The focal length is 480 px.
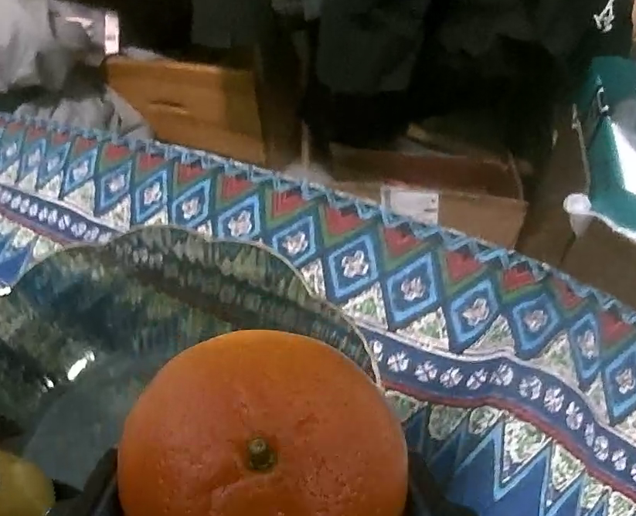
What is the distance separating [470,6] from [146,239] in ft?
1.445

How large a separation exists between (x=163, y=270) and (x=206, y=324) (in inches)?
1.65

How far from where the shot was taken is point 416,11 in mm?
428

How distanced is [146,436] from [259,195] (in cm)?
21.9

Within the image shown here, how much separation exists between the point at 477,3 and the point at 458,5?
0.074 ft

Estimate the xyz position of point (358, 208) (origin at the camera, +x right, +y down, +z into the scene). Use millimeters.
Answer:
(24, -29, 280)

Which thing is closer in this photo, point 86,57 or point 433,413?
point 433,413

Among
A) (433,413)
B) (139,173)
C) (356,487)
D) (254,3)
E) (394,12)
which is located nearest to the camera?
(356,487)

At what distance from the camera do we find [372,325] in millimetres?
244

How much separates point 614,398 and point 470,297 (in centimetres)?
9.6

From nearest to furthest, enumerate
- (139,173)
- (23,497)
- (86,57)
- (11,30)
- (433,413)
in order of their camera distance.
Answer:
(23,497), (433,413), (139,173), (11,30), (86,57)

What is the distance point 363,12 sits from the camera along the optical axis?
0.414 m

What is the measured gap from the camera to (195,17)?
529 mm

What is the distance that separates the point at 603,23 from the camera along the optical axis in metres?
0.333

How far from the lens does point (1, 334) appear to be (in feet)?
0.760

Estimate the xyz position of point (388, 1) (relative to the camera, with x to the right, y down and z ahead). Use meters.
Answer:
(0.072, -0.247, 0.409)

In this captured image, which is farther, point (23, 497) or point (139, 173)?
point (139, 173)

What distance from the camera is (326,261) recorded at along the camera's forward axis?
0.266m

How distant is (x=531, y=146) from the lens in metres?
0.653

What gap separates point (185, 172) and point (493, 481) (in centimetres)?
25.8

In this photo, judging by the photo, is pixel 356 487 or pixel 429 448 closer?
pixel 356 487

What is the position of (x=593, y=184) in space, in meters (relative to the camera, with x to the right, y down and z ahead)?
(0.257, -0.078, 0.390)

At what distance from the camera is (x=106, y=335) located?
0.255 m
